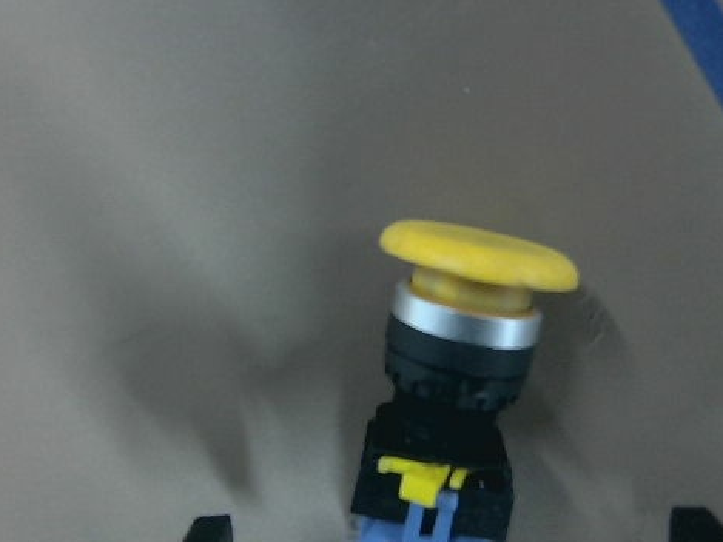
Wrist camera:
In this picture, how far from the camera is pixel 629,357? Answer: It's 0.163 m away.
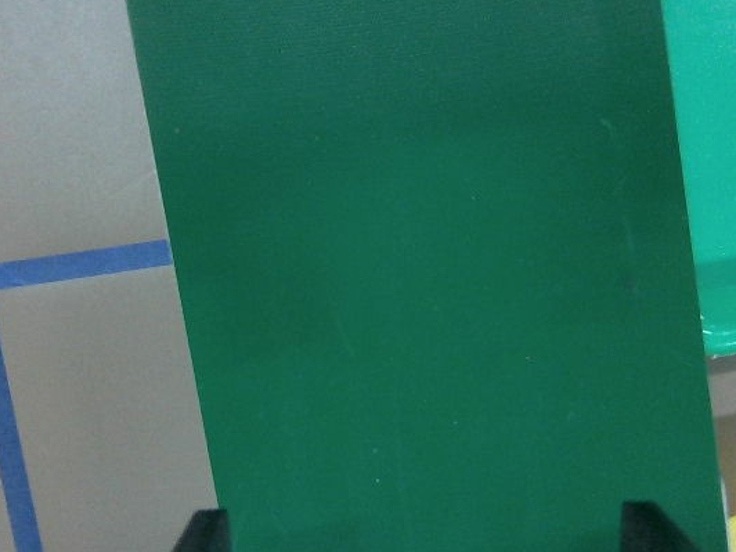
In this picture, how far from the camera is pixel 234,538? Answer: It's 0.185 m away.
